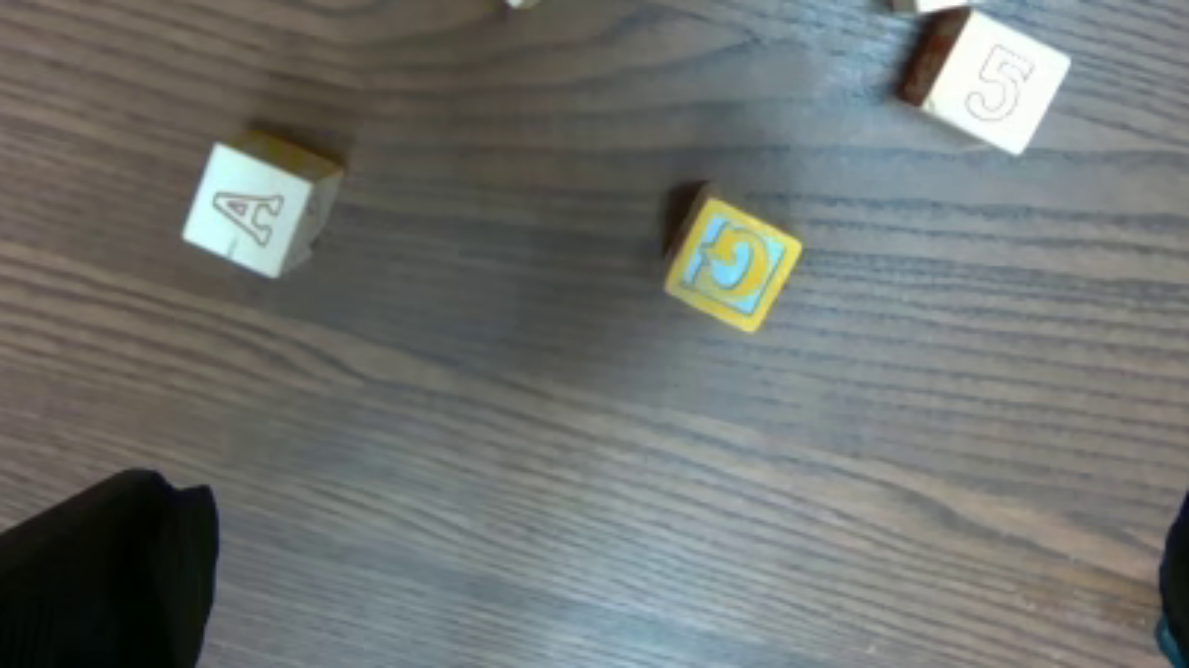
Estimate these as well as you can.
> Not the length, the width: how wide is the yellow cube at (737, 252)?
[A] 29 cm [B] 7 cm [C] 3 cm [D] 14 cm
[C] 3 cm
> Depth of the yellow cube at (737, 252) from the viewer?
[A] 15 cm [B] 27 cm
[B] 27 cm
